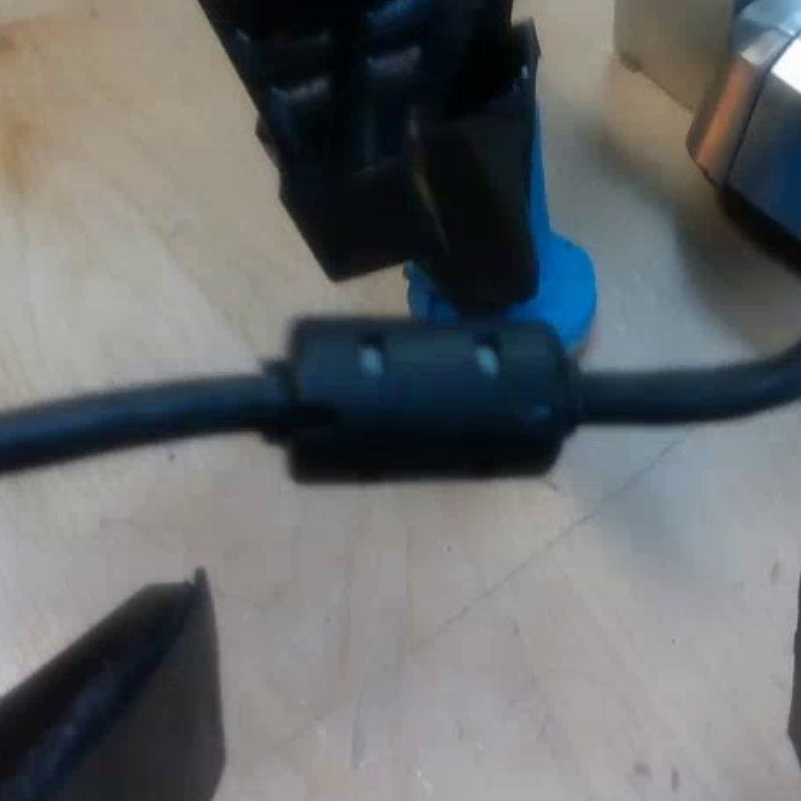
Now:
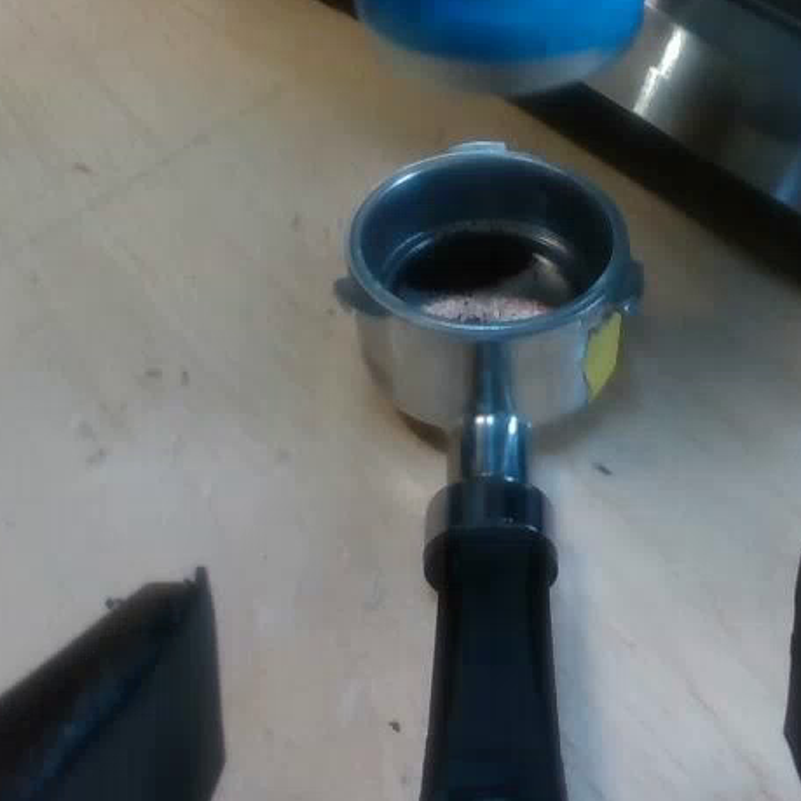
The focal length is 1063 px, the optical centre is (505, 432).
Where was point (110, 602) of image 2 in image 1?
out of view
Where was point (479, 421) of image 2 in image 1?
out of view
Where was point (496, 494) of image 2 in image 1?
out of view
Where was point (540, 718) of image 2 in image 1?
out of view
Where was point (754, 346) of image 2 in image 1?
out of view
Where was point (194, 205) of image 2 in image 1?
[666, 538]
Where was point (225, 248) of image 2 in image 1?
[703, 601]
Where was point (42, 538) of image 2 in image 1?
out of view
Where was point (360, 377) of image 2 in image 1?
out of view
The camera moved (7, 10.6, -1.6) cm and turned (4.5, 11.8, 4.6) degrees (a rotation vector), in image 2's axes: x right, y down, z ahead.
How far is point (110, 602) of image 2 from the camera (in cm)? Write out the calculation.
Match in image 1: out of view, so can't triangulate
Estimated depth ≈ 21.3 cm
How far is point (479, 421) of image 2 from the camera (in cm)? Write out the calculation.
Match in image 1: out of view, so can't triangulate
Estimated depth ≈ 21.9 cm
